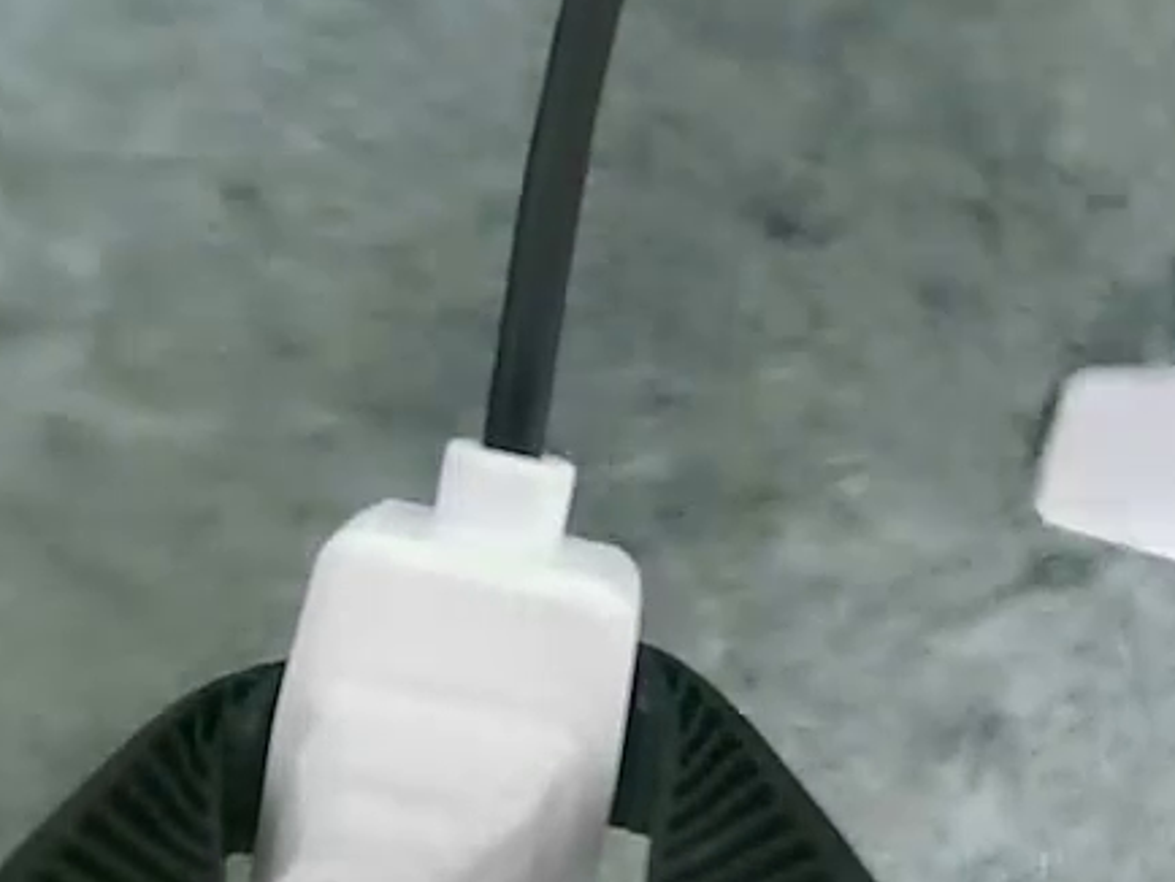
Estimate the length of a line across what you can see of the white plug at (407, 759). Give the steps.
True size: about 3.2 cm
Edges: (273, 730), (607, 803)
Size in pixels = sqrt((607 - 273)^2 + (803 - 730)^2) = 342 px
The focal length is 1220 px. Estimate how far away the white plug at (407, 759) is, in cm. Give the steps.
Depth = focal length * true size / size in pixels = 1220 * 3.2 / 342 = 11.4 cm
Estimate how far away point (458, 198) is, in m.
0.153
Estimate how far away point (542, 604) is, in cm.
11.4
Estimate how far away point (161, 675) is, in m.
0.163
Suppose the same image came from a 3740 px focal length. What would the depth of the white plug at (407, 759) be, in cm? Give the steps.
Depth = focal length * true size / size in pixels = 3740 * 3.2 / 342 = 35.0 cm
